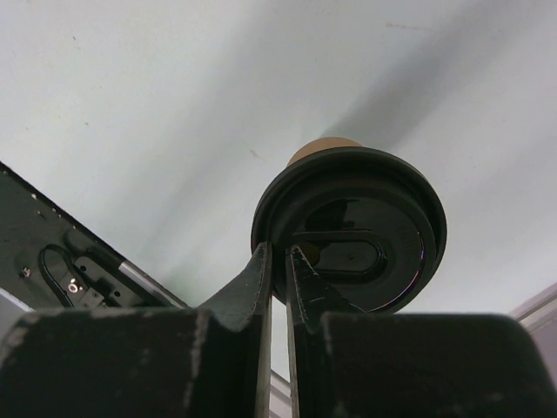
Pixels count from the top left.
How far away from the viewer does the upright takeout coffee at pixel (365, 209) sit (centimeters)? About 14.6 centimeters
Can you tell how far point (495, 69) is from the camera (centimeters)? About 24.3 centimeters
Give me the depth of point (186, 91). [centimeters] About 26.8 centimeters
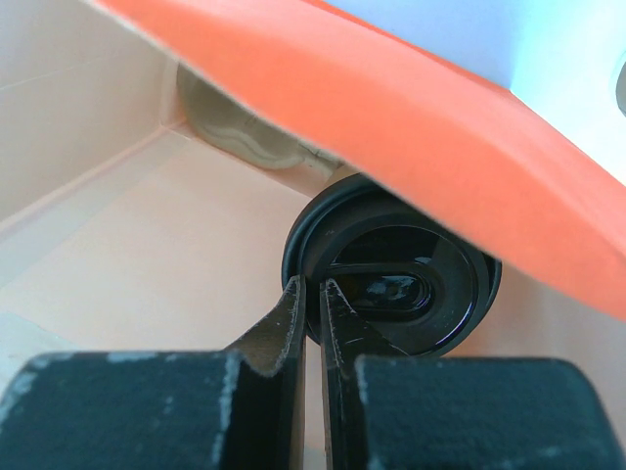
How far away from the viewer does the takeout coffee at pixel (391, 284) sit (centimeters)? About 15.8 centimeters
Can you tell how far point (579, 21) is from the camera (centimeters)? About 23.7 centimeters
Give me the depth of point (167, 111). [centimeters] About 26.9 centimeters
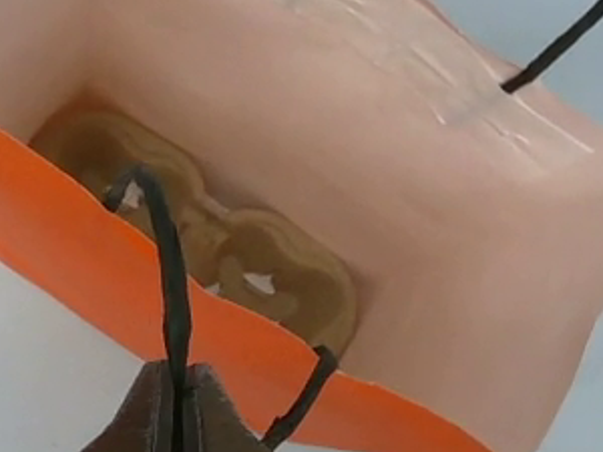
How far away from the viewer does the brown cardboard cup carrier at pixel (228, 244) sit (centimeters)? About 46.3 centimeters
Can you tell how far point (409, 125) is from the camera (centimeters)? About 32.5 centimeters
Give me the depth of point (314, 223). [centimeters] About 44.2 centimeters
